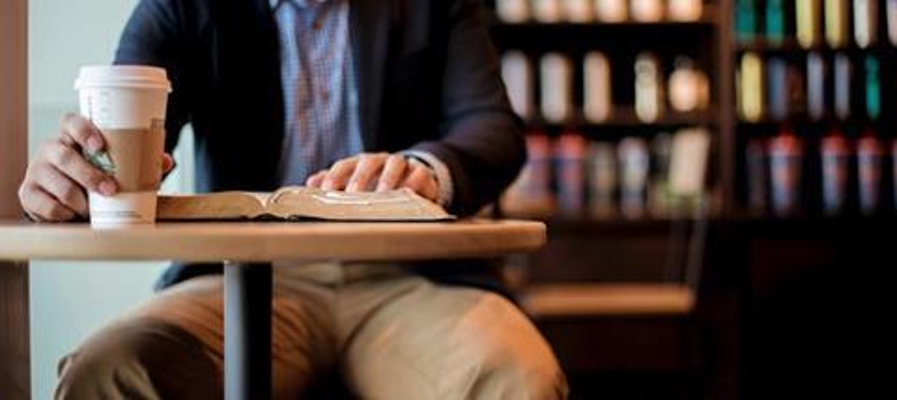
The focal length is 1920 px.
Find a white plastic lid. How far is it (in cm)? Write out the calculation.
Location: (122, 77)
Endpoints: (79, 77), (170, 83)
Apparent size = √((170 − 79)² + (83 − 77)²) = 91 px
Actual size ≈ 8.5 cm
Distance = focal length × actual size ÷ apparent size = 1920 × 8.5 ÷ 91 = 179.3 cm
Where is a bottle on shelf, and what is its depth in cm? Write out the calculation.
Location: (785, 172)
Endpoints: (785, 126), (785, 214)
Apparent size = 214 − 126 = 88 px
Actual size ≈ 22.3 cm
Distance = focal length × actual size ÷ apparent size = 1920 × 22.3 ÷ 88 = 486.5 cm
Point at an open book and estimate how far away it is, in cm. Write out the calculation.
Location: (303, 206)
Endpoints: (161, 206), (453, 217)
Apparent size = √((453 − 161)² + (217 − 206)²) = 292 px
Actual size ≈ 28.6 cm
Distance = focal length × actual size ÷ apparent size = 1920 × 28.6 ÷ 292 = 188.1 cm
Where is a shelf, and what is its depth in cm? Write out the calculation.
Location: (602, 36)
Endpoints: (492, 36), (714, 34)
Apparent size = √((714 − 492)² + (36 − 34)²) = 222 px
Actual size ≈ 57.6 cm
Distance = focal length × actual size ÷ apparent size = 1920 × 57.6 ÷ 222 = 498.2 cm
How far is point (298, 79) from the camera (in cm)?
231.8
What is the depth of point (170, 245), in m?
1.633
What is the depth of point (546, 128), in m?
4.879
